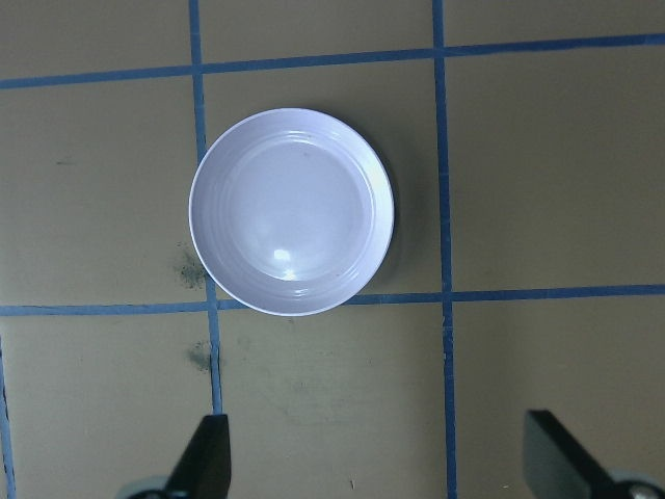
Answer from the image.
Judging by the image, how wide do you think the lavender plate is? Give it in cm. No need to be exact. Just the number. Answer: 20
